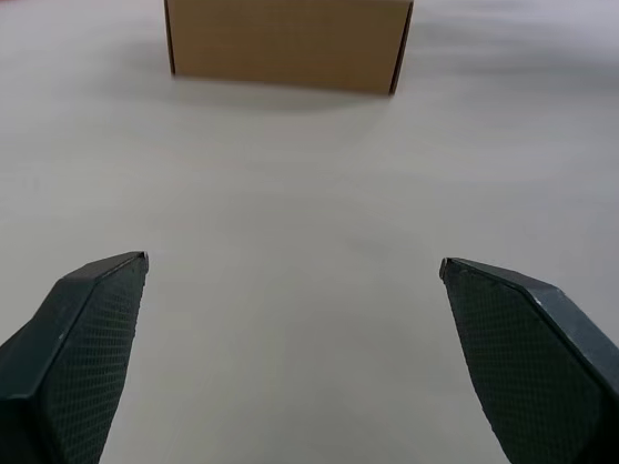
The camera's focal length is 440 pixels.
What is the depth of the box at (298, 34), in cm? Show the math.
Real span ≈ 15.3 cm
Edge pixels: (168, 34), (406, 34)
Span in pixels = 406 − 168 = 238 px
Distance from the camera = focal length × real span / span in pixels = 440 × 15.3 / 238 = 28.3 cm
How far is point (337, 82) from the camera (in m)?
0.281
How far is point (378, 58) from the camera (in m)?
0.266
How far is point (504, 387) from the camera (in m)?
0.075
